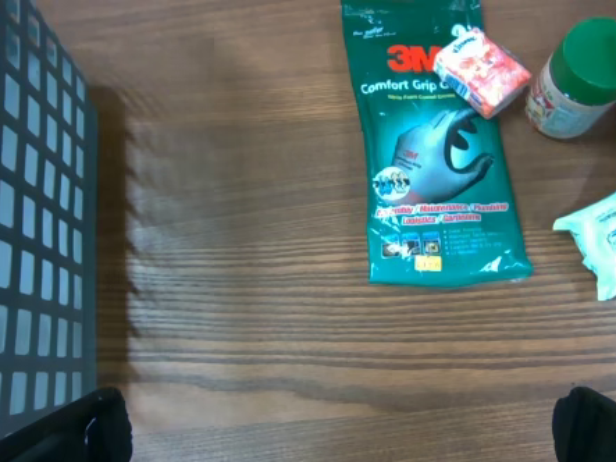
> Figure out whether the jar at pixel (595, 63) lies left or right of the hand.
right
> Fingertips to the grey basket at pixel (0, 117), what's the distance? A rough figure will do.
roughly 11 in
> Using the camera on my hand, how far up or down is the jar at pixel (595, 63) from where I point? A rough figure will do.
2 in up
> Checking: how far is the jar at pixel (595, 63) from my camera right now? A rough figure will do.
roughly 14 in
